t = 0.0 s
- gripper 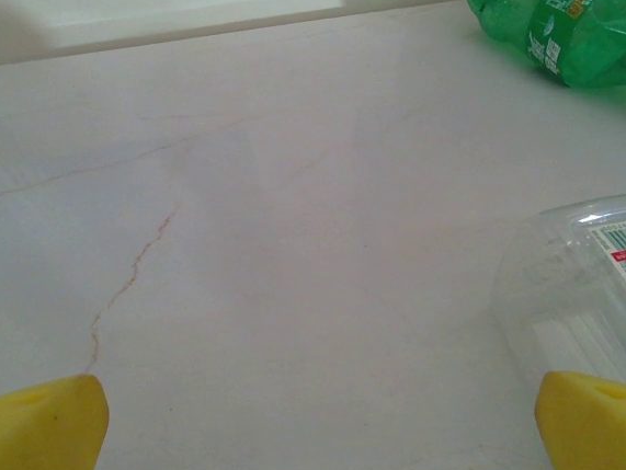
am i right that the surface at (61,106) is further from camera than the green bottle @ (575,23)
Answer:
yes
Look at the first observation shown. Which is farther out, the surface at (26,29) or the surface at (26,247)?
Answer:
surface at (26,29)
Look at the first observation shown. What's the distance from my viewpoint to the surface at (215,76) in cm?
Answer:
32.3
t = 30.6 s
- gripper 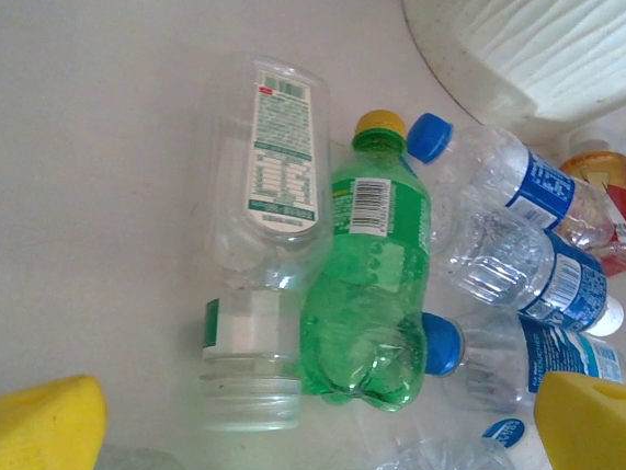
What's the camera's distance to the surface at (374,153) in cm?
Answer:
23.1
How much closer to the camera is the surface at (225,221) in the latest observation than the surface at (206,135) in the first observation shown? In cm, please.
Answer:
10.5
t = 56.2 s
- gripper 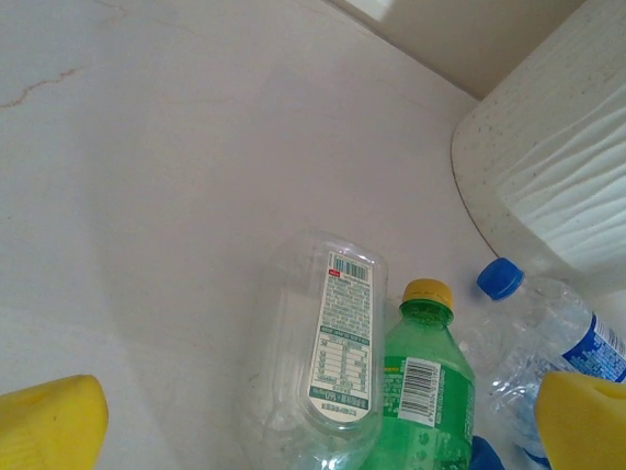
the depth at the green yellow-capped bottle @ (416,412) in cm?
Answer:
19.9
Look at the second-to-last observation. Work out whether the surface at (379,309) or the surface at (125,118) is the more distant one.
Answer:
surface at (125,118)
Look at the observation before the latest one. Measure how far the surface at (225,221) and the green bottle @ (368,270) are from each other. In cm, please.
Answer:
6.6
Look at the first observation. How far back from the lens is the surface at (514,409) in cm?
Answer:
14.7
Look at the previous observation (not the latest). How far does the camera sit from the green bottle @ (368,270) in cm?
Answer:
18.9
